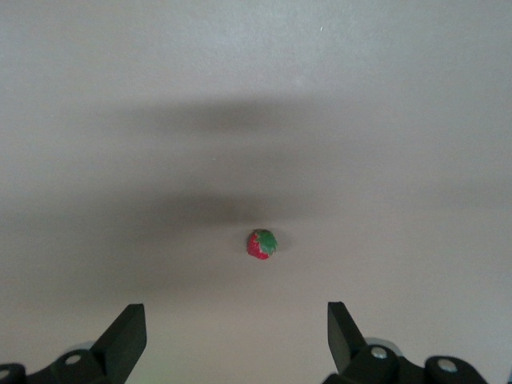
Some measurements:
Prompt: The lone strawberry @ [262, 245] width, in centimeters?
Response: Probably around 3.5 cm.

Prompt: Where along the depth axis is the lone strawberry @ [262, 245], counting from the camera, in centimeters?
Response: I'd estimate 35.1 cm.

